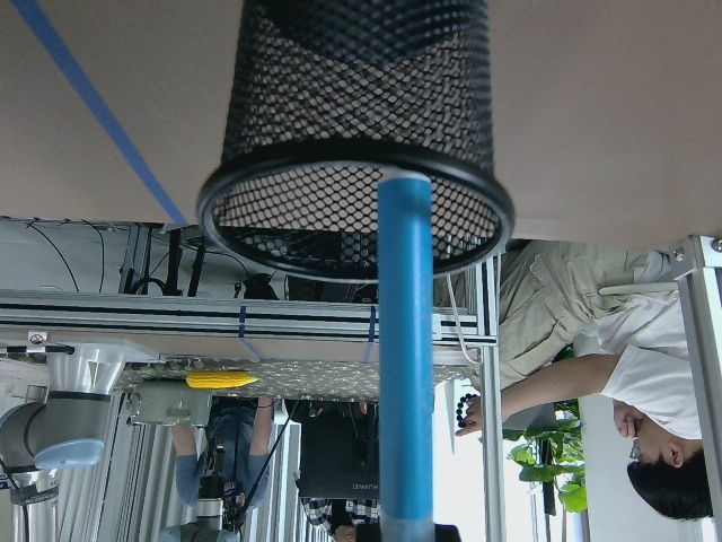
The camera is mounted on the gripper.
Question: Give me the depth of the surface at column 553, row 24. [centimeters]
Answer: Roughly 20.4cm.

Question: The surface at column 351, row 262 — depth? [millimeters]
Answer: It's roughly 196mm from the lens.

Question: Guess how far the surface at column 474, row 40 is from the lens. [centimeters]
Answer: The depth is 14.9cm.

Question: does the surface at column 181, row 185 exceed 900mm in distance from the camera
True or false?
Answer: False.

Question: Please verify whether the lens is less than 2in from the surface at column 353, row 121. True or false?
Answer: False.

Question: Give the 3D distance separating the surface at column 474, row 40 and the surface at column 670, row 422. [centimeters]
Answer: roughly 142.7cm

